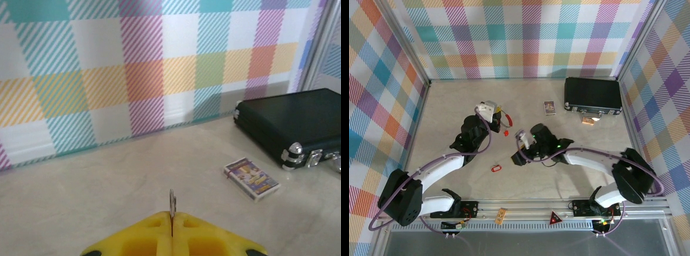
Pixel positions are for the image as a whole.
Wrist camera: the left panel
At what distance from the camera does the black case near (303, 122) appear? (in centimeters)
48.5 cm.
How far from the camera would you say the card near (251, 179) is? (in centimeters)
41.3 cm.
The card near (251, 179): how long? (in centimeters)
8.6 cm.
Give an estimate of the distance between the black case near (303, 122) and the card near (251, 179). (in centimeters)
18.7 cm.
